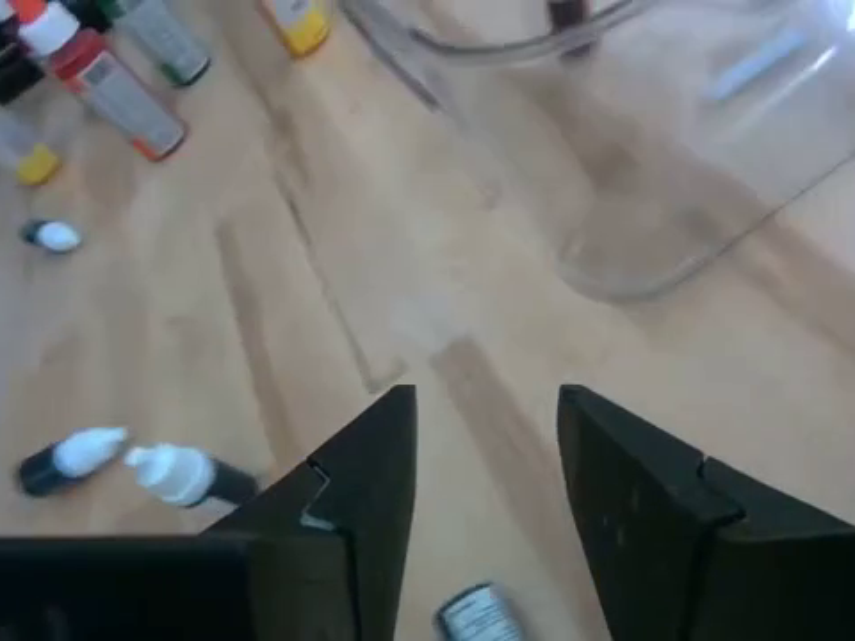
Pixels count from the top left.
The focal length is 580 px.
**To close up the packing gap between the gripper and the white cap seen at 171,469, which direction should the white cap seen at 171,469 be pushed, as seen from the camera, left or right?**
right

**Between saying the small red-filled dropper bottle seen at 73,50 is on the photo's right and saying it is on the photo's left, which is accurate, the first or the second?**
the second

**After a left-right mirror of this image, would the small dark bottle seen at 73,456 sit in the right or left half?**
right

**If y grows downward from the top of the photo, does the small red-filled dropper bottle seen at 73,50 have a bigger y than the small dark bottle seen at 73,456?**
no

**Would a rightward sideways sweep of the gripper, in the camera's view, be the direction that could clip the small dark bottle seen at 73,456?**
no

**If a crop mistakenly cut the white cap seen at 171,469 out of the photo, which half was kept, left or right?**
right

